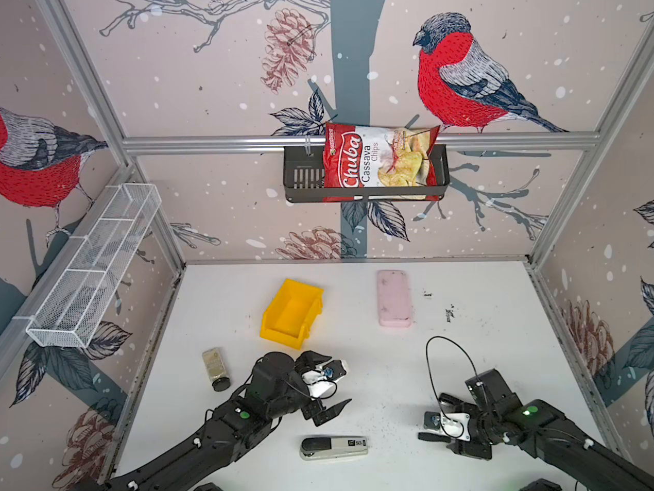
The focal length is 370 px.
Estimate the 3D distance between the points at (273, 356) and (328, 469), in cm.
34.3
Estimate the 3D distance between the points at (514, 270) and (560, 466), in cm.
78.2
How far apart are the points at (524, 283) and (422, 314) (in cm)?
36.6
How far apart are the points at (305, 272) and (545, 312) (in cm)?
74.6
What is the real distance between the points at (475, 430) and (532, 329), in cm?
47.0
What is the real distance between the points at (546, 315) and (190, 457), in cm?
102.3
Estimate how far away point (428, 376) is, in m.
0.762
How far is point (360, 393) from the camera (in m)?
0.943
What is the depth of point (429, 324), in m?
1.078
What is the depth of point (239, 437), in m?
0.569
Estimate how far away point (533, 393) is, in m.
0.941
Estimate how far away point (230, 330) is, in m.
1.073
